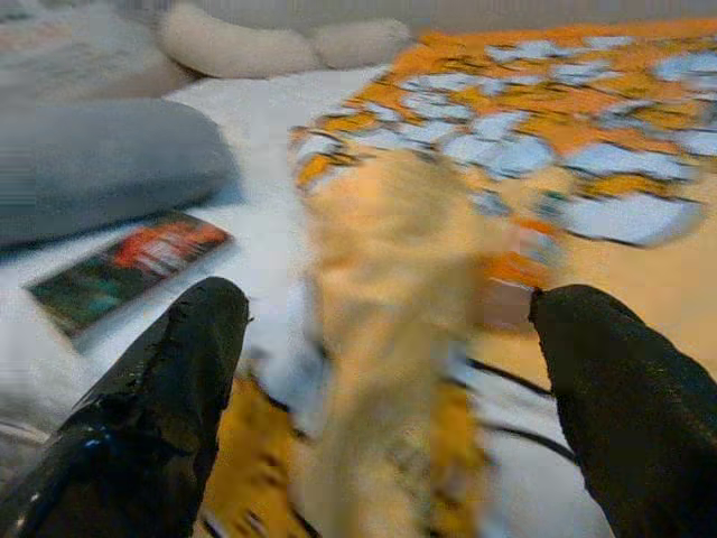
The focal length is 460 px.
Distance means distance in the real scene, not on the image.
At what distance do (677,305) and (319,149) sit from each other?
468 mm

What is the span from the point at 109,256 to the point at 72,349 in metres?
0.130

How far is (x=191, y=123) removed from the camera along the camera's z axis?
60.6cm

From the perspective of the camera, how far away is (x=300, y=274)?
0.323 m

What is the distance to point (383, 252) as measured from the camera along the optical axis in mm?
275

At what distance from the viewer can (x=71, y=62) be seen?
1.078m

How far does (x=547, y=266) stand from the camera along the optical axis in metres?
0.328

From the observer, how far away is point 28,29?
1.015 m

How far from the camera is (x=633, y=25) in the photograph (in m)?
1.065

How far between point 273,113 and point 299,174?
0.392m

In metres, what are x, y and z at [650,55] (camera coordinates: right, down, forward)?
(0.569, -0.409, 0.880)

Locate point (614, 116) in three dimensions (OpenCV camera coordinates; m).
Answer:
(0.369, -0.216, 0.651)

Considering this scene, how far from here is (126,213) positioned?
57.9 centimetres

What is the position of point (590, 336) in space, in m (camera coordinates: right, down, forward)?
(0.043, 0.013, 0.083)

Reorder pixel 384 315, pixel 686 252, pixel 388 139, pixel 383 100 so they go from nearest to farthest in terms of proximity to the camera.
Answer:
pixel 384 315 < pixel 686 252 < pixel 388 139 < pixel 383 100

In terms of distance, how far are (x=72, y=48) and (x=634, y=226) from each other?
49.20 inches

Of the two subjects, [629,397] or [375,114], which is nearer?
[629,397]

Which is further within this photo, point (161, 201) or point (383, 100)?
point (383, 100)

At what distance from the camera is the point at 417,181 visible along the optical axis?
1.144ft

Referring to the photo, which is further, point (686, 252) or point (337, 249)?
point (686, 252)

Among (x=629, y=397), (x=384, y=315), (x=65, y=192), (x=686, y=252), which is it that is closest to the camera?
(x=629, y=397)

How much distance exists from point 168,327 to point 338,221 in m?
0.249

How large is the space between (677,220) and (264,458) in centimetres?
40.0
